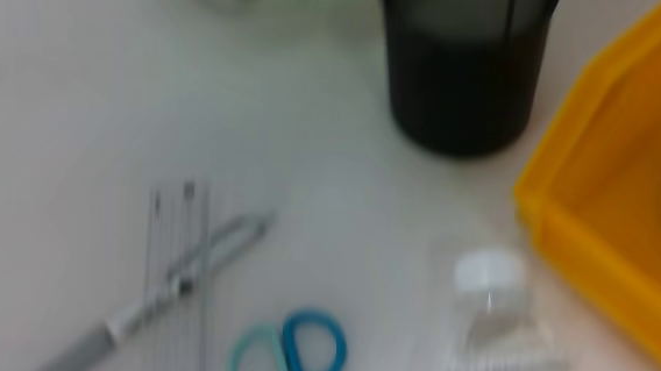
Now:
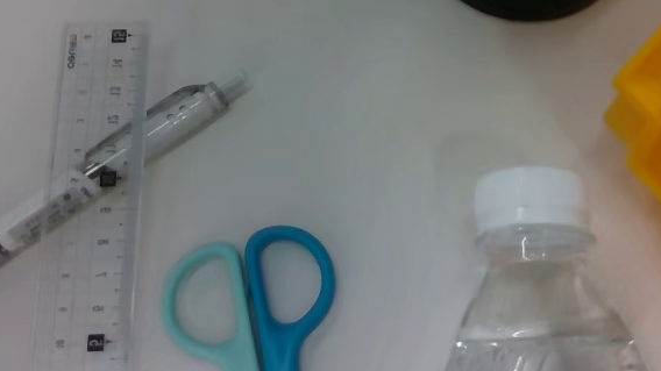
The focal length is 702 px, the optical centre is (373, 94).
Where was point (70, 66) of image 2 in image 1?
[156, 214]
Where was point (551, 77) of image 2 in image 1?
[486, 197]
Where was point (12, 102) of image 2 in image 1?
[114, 241]
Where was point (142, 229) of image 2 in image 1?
[210, 322]
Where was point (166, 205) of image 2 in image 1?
[226, 304]
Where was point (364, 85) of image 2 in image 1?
[359, 211]
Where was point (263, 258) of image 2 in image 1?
[295, 333]
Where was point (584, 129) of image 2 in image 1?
[512, 231]
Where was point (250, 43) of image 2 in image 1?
[278, 188]
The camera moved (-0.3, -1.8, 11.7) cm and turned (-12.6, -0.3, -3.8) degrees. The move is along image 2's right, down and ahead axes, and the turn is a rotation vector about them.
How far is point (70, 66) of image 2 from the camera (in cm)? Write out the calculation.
Same point in image 1: (156, 214)
Lens distortion: small
With the camera's turn undone = (156, 214) rotated by (12.6, 0.3, 3.8) degrees = (160, 44)
Shift in x = 160 − 70 = 90 px
Pixels from centre = 160 − 373 = -213 px
Depth = (focal length × move right − pixels from centre × move ahead) / shift = (702 × (-0.3) − (-213) × 11.7) / 90 = (-210.6 − (-2492.1)) / 90 = 2281.5 / 90 = 25.4 cm
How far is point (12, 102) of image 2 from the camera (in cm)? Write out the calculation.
Same point in image 1: (114, 241)
Lens distortion: small
With the camera's turn undone = (114, 241) rotated by (12.6, 0.3, 3.8) degrees = (119, 68)
Shift in x = 119 − 12 = 107 px
Pixels from centre = 119 − 373 = -254 px
Depth = (focal length × move right − pixels from centre × move ahead) / shift = (702 × (-0.3) − (-254) × 11.7) / 107 = (-210.6 − (-2971.8)) / 107 = 2761.2 / 107 = 25.8 cm
